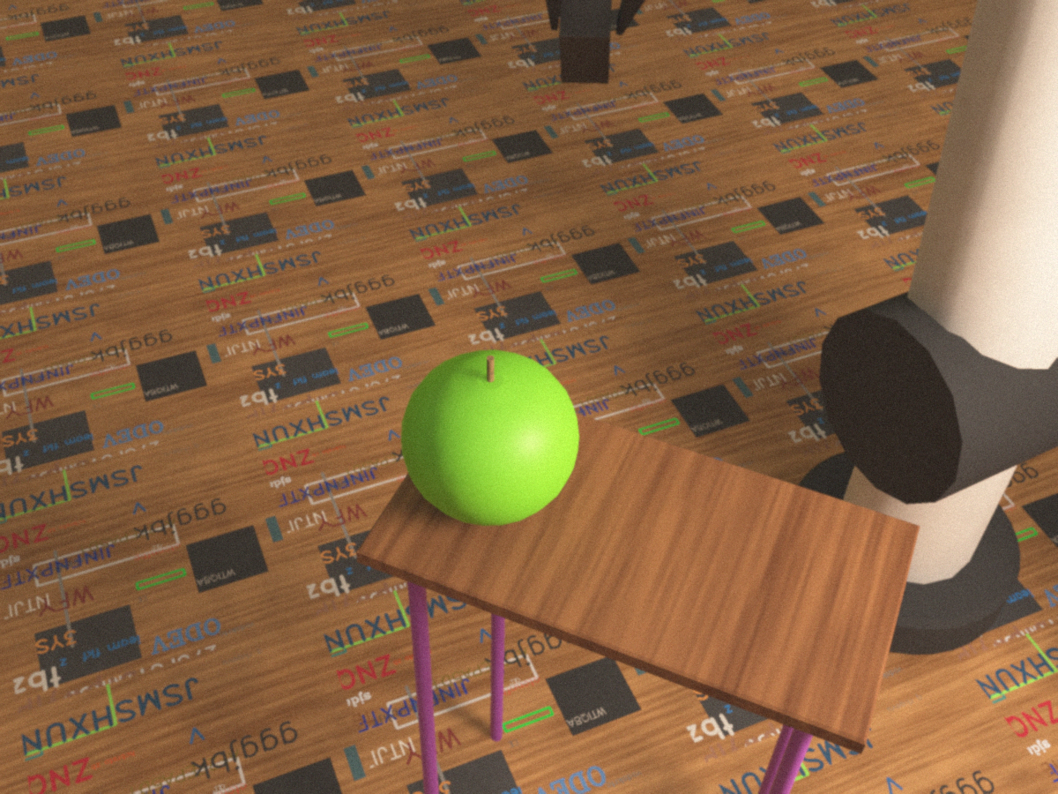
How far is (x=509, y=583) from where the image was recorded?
41.0cm

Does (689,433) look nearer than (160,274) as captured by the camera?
Yes

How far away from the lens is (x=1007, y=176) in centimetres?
51.2

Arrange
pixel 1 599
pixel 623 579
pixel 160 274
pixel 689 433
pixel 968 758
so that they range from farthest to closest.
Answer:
pixel 160 274, pixel 689 433, pixel 1 599, pixel 968 758, pixel 623 579

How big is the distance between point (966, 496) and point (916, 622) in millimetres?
87

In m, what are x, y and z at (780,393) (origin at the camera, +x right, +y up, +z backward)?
(0.179, 0.002, -0.848)

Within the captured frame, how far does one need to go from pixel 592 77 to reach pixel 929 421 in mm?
433

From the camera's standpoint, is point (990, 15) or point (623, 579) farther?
point (990, 15)

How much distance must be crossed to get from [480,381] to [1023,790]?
1.431 ft

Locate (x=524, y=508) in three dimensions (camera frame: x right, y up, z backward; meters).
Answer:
(-0.002, -0.037, -0.401)

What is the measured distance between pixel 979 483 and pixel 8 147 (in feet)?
2.731

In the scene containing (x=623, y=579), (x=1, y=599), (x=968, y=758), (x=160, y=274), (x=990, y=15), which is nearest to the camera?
(x=623, y=579)

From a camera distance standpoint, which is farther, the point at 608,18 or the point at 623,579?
the point at 608,18

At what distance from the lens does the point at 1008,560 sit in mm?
709

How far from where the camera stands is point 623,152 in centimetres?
104.6

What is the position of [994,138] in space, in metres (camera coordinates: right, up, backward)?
(0.198, 0.110, -0.507)

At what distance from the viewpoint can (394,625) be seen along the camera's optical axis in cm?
70.7

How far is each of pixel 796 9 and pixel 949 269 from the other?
0.757 metres

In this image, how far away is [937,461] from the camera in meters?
0.584

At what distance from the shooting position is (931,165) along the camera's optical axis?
104.5 centimetres

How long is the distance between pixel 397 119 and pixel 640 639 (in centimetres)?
76.7

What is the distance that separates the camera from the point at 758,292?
922 millimetres

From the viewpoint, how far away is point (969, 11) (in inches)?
48.69
